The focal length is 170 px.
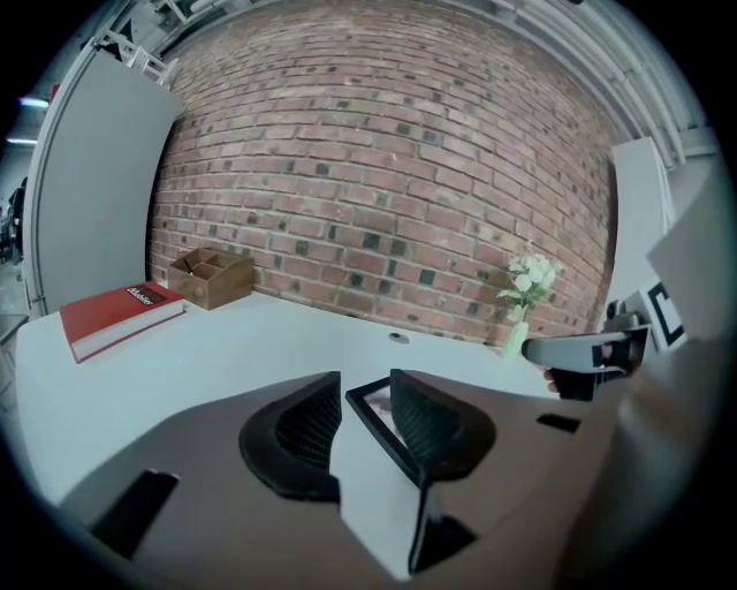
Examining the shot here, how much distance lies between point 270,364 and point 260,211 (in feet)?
1.485

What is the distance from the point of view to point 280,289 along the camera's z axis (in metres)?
0.505

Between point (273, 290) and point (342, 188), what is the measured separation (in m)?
0.368

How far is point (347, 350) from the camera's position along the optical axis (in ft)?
1.105

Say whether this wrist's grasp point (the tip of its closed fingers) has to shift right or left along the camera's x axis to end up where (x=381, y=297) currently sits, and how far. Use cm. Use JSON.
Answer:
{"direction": "right", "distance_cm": 3.6}

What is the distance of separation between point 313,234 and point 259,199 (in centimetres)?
21.5

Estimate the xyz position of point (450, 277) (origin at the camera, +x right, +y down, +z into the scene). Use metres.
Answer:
(0.246, -0.042, 0.476)

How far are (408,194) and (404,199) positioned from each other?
2.0 centimetres

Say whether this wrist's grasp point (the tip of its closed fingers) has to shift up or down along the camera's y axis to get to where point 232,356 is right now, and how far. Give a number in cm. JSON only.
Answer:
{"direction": "down", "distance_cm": 5.0}

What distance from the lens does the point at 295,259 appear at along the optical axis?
0.484 meters

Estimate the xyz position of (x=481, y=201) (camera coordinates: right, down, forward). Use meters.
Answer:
(0.339, -0.266, 0.421)

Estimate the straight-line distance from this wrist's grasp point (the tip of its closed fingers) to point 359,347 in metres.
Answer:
0.259

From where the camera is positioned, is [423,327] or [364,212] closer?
[364,212]

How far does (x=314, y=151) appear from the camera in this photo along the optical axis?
1.346 feet

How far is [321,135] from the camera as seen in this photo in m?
0.397

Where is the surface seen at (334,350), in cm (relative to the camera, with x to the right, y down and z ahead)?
(-6.2, 11.7, 32.7)

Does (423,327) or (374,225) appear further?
(423,327)

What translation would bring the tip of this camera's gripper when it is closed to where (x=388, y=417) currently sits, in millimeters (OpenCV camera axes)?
(20, 104, 78)

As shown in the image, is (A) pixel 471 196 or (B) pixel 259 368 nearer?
(B) pixel 259 368

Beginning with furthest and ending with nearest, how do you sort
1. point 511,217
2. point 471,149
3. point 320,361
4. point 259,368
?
point 511,217 > point 471,149 > point 320,361 > point 259,368

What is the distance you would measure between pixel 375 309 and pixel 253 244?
0.428 metres

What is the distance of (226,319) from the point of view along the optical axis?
0.312 meters

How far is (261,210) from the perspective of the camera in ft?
1.492

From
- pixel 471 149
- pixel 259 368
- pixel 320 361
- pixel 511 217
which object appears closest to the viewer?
pixel 259 368

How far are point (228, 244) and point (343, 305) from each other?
0.440 metres

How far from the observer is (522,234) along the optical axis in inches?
17.04

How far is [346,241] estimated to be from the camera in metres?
0.468
